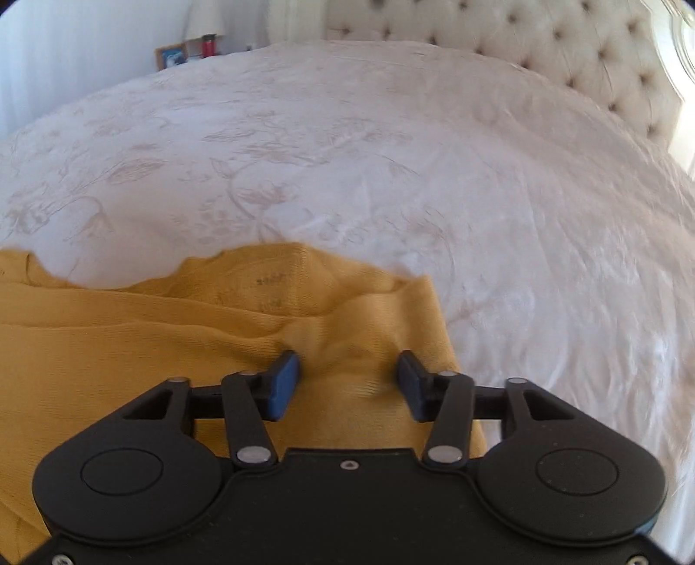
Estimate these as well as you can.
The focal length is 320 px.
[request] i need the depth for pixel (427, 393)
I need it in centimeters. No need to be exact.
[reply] 9 centimeters
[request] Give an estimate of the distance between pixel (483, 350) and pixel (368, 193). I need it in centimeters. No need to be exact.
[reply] 15 centimeters
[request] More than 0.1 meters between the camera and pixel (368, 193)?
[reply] yes
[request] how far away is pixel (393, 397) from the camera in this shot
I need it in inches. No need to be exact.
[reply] 5 inches
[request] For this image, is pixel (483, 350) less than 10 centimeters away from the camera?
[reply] no
